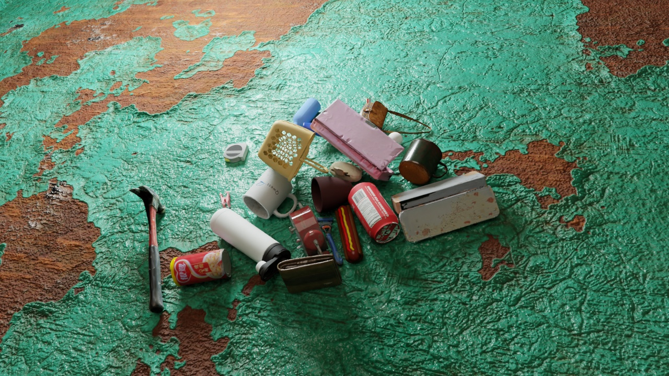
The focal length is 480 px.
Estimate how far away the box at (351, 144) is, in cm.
118.8
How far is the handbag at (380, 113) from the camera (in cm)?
128.8
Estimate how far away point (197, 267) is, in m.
1.055
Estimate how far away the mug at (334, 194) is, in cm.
116.9
